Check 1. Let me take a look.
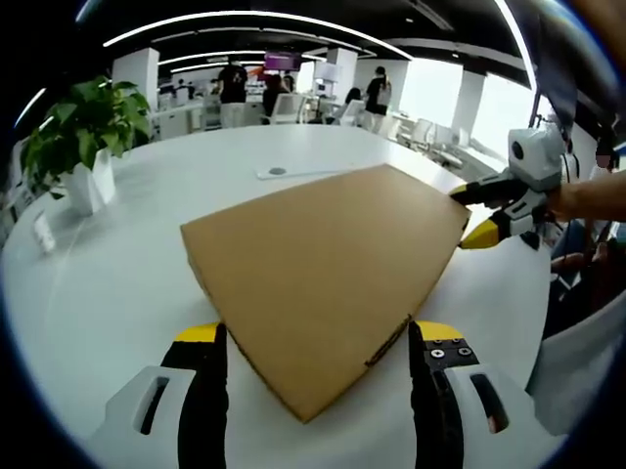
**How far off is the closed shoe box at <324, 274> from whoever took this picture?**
~11.9cm

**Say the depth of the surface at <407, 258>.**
~13.9cm

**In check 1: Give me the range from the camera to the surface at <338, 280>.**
~11.7cm

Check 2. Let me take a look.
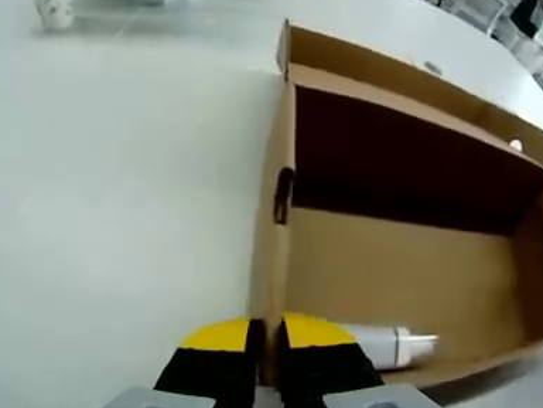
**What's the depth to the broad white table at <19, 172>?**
~19.3cm

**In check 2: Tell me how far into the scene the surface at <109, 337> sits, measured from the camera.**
~15.5cm

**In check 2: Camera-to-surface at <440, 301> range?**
~20.6cm

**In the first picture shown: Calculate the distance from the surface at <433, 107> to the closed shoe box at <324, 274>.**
~568.7cm

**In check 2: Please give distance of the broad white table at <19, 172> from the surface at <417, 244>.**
~34.6cm

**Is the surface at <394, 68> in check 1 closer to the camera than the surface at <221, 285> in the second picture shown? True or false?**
False

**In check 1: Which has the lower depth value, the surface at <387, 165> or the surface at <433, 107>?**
The surface at <387, 165>

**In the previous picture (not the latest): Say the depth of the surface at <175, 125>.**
~204.8cm

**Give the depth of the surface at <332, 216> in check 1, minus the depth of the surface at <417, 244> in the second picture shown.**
-5.9cm

